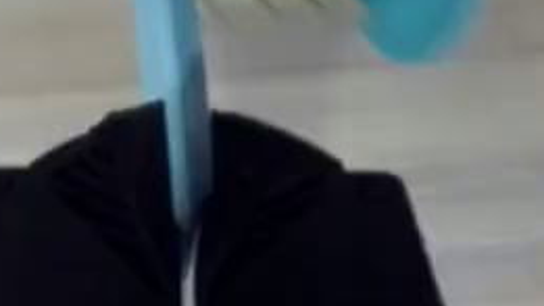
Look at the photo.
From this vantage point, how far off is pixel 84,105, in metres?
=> Approximately 0.427 metres
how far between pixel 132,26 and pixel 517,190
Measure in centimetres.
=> Approximately 28.7 centimetres
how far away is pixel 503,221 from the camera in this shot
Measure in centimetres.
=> Approximately 55.1 centimetres
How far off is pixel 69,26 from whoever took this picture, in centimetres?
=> Approximately 40.1 centimetres
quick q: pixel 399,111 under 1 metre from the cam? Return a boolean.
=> True
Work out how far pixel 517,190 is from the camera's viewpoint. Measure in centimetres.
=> Approximately 53.9 centimetres
